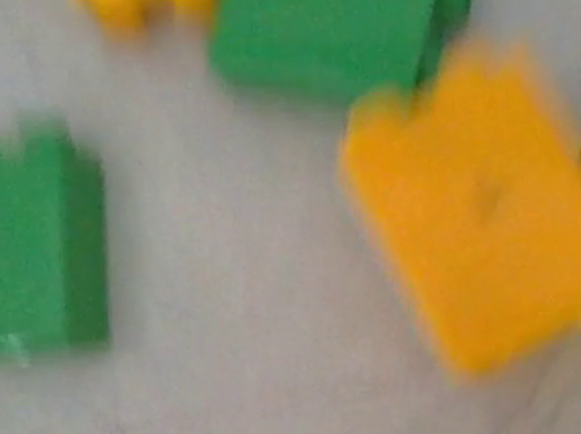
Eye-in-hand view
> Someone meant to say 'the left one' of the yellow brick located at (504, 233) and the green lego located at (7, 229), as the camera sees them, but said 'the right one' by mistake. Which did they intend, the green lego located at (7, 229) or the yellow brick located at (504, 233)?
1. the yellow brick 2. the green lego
2
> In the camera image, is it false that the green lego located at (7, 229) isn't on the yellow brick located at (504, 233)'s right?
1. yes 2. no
2
